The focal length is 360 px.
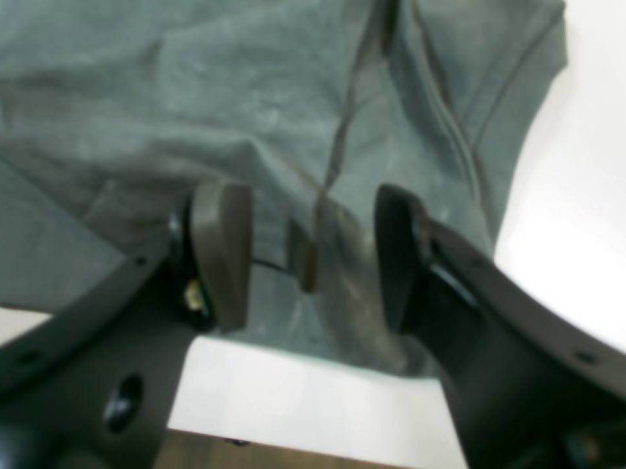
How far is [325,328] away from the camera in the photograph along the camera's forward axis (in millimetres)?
152

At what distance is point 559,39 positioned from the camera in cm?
14.5

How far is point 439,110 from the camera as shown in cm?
13.5

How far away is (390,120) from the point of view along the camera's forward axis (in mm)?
142

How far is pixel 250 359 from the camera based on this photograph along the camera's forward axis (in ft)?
0.585

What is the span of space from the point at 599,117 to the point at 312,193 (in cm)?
12.7

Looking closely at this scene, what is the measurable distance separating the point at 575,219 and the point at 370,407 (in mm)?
128

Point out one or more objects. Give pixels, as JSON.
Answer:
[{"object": "wrinkled cloth", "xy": [89, 117]}]

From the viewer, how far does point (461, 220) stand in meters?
0.138

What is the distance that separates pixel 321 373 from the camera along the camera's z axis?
0.578 ft

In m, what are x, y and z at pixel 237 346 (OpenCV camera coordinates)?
(-0.038, 0.056, 0.178)

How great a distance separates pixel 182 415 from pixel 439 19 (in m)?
0.220

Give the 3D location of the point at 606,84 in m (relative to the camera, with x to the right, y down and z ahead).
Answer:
(0.123, -0.063, 0.149)

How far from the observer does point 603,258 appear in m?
0.157

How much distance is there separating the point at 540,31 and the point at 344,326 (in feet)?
0.473
